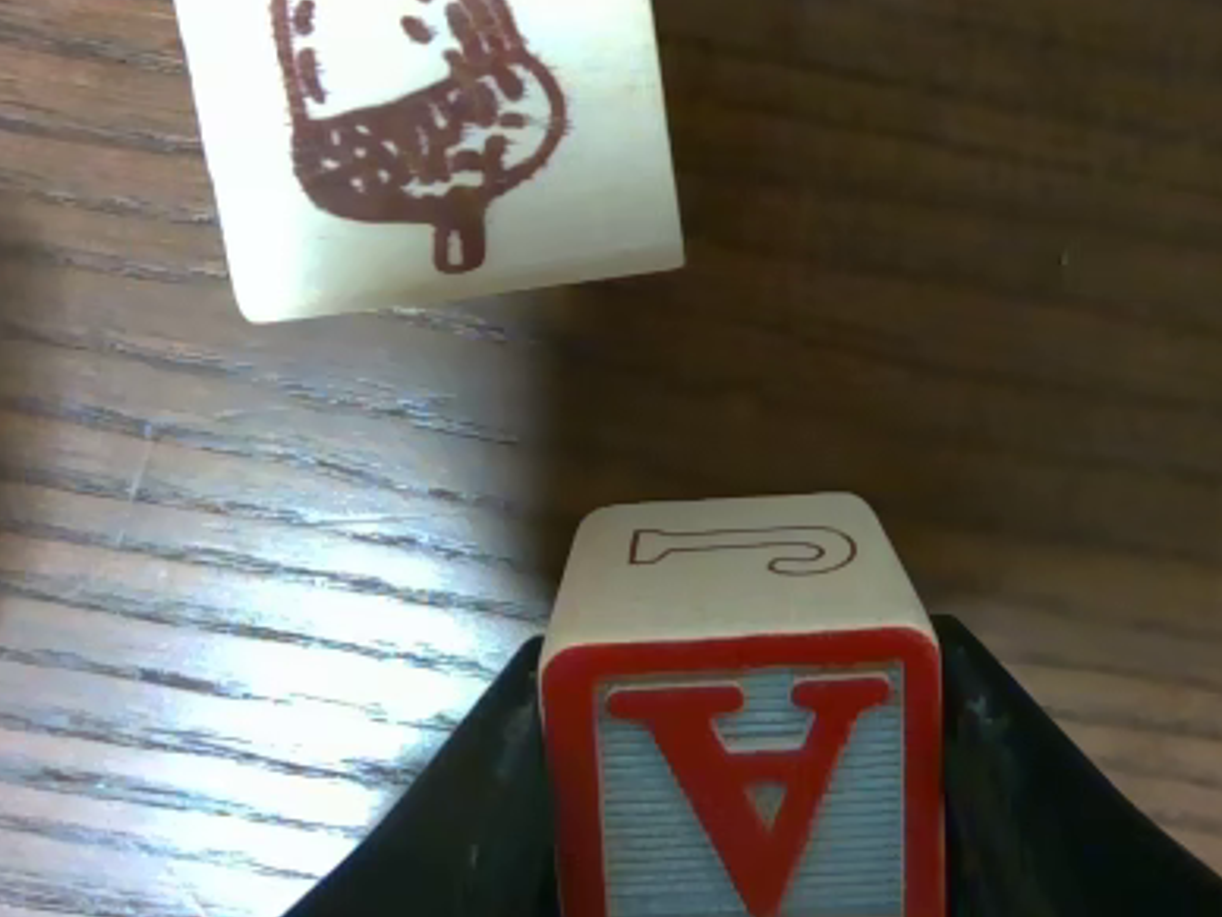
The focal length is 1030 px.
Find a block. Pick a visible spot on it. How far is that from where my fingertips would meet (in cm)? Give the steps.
Where the fingertips would meet: pixel (718, 723), depth ≈ 9.5 cm
Block: pixel (741, 653), depth ≈ 7.3 cm
Ahead = object depth - fingertip depth = 7.3 - 9.5 = -2.2 cm
Right of the fingertips ≈ 0.2 cm
Down from the fingertips ≈ -1.3 cm
Straight-line distance = √(ahead² + right² + down²) = √((-2.2)² + 0.2² + (-1.3)²) = 2.6 cm
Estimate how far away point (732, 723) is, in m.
0.07
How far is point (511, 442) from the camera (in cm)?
10.0
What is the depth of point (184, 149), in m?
0.09
